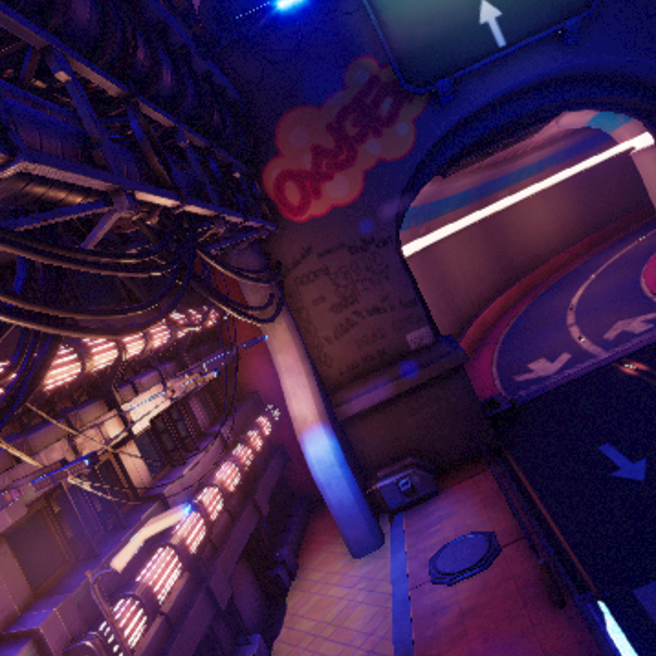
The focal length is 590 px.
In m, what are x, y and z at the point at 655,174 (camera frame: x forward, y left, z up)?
(28.73, -17.20, 8.05)

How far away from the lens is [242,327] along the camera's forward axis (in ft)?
80.5

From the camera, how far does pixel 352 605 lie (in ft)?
54.5

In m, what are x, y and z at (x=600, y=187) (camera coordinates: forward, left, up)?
(58.14, -28.65, 14.77)

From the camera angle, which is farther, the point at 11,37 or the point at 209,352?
the point at 209,352

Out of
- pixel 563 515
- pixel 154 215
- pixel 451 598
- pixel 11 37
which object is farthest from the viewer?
pixel 563 515

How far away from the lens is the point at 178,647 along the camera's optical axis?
41.9 ft

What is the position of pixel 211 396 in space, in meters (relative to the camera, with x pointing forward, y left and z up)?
(21.72, 4.05, -2.38)

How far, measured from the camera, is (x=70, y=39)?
9295 millimetres

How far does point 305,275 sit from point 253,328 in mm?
3857

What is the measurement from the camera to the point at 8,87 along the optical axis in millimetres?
8896

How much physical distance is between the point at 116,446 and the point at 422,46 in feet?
52.9

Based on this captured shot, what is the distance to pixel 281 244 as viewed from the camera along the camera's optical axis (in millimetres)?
21950

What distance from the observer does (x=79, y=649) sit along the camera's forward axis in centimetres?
972

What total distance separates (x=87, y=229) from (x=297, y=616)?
1240 cm

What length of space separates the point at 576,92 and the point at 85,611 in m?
23.5

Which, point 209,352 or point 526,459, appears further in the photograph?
point 209,352

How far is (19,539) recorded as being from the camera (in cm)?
1110

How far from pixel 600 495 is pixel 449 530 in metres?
4.50

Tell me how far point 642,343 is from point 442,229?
21.9 meters

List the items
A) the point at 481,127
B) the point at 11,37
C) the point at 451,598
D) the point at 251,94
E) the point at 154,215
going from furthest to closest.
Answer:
the point at 481,127, the point at 251,94, the point at 451,598, the point at 154,215, the point at 11,37

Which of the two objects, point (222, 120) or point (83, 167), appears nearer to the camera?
point (83, 167)

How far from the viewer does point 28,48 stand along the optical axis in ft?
29.2
